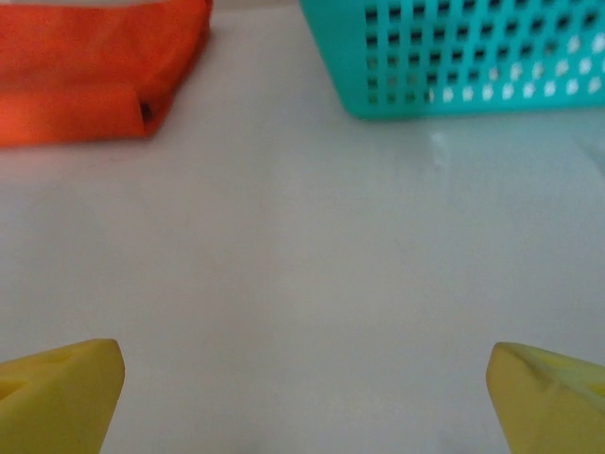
Q1. So how far away from us is the surface at 441,265 in this picture? Report lengths in cm. Number only.
A1. 16.9

Q2. Given the surface at 86,210 and the surface at 41,361, return the one closer to the camera.
A2. surface at 41,361

Q3. nearer the camera? the surface at 214,425 or the surface at 589,209
A3. surface at 214,425

Q4. Is the surface at 497,363 nearer the camera than the surface at 176,243 is?
A4. Yes

Q5. If you stretched a string from the surface at 176,243 straight to the surface at 41,361, how long would it be? Report lengths in cm. Number only.
A5. 12.8

Q6. Using depth, how far is the surface at 86,210 from the surface at 589,209? Report lengths in cm. Number only.
A6. 27.7

